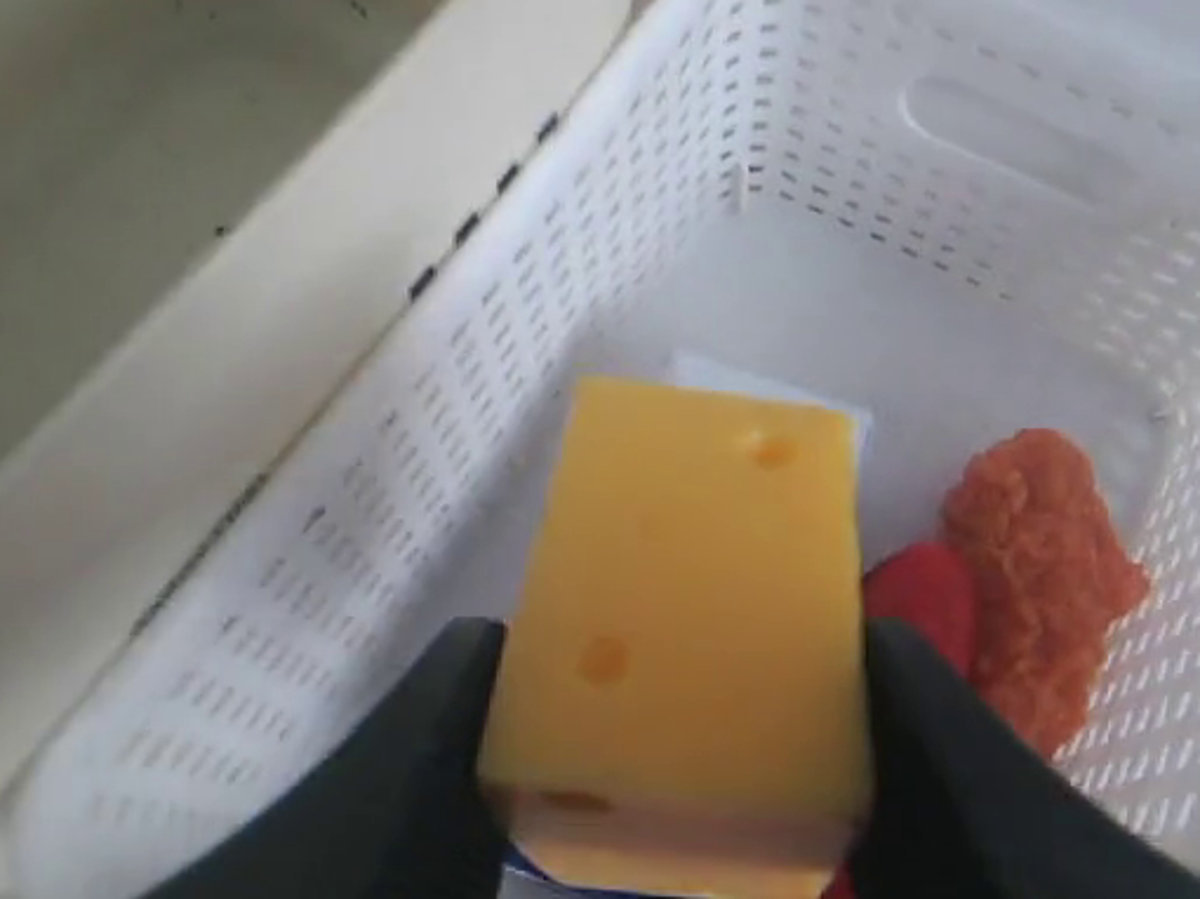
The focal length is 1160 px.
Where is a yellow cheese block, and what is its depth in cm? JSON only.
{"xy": [690, 570], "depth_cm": 11.1}
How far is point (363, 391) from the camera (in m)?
0.182
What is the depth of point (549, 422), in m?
0.270
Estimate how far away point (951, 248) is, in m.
0.278
